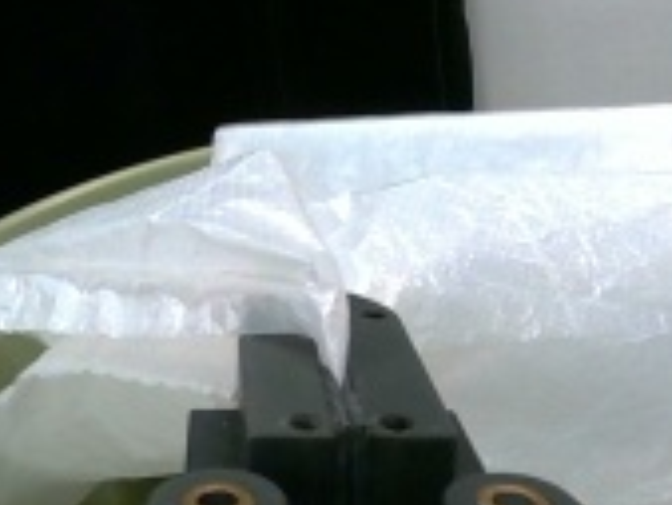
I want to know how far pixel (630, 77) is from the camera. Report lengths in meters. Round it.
1.9
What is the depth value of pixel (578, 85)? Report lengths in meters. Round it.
1.9
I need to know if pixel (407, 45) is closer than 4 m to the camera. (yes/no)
yes
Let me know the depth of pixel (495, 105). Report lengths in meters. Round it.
2.0
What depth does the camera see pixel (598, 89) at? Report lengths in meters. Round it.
1.9
